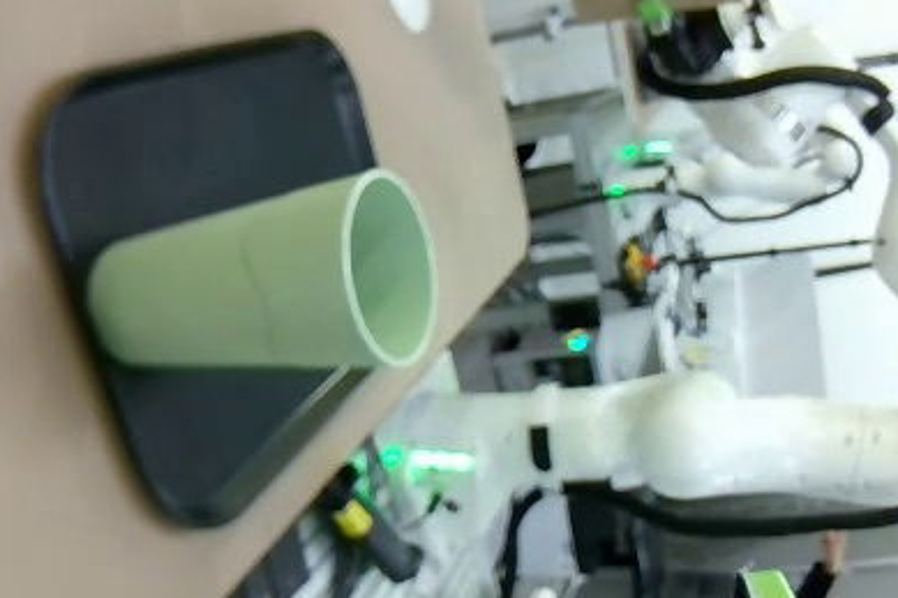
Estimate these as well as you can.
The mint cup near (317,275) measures 73 millimeters across.
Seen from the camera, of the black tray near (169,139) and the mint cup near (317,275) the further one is the black tray.
